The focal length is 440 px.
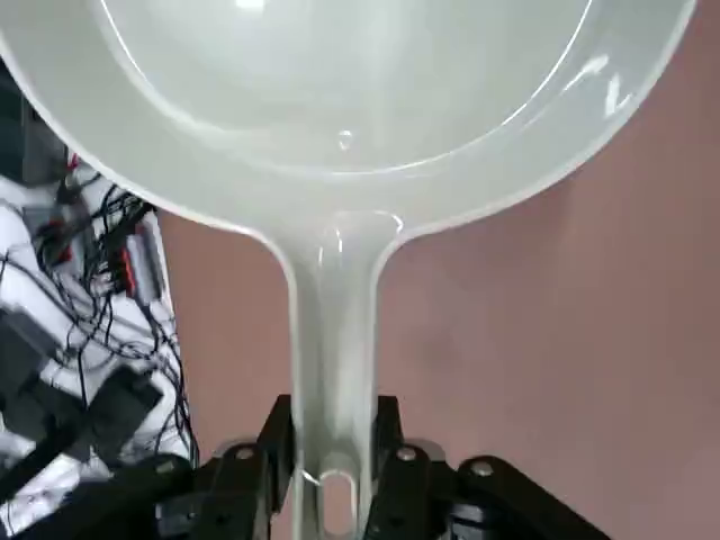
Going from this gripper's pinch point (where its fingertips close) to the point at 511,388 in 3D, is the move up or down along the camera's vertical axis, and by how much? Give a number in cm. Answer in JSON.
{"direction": "down", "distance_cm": 7.8}

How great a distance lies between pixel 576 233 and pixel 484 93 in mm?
292

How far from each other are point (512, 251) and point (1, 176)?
620 mm

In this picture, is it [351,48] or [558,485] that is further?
[558,485]

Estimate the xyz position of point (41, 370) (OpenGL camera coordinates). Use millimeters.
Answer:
(-488, -144, -658)

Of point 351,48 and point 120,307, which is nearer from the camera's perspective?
point 351,48

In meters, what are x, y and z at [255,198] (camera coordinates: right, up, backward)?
(-0.039, 0.028, -0.159)

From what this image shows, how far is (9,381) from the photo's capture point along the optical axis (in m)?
0.650

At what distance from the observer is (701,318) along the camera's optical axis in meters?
0.411

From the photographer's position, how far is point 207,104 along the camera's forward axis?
0.567ft

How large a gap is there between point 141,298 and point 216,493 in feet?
1.864

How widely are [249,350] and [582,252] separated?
0.413m

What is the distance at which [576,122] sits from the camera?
0.464 feet

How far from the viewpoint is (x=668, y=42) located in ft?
0.406

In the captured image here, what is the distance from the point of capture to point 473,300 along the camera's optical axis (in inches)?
18.40

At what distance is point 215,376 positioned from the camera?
615 millimetres

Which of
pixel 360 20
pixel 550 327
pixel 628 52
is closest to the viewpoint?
pixel 628 52

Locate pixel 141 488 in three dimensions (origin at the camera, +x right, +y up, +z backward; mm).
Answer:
(-49, -47, -95)

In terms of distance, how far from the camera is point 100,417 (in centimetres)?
67.9

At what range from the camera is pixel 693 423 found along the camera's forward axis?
1.505 feet

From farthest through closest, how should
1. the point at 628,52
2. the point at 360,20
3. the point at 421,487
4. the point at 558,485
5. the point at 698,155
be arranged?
the point at 558,485 → the point at 698,155 → the point at 360,20 → the point at 628,52 → the point at 421,487

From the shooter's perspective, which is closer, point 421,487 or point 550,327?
point 421,487

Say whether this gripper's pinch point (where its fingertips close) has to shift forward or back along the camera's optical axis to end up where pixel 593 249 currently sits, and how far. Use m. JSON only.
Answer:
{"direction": "forward", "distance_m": 0.256}

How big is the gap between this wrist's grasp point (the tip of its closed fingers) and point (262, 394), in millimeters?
481

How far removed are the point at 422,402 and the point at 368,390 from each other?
0.426 m

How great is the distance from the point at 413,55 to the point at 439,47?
0.40 inches

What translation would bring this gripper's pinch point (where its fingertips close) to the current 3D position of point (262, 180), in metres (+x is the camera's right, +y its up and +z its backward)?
(-0.030, 0.088, -0.012)
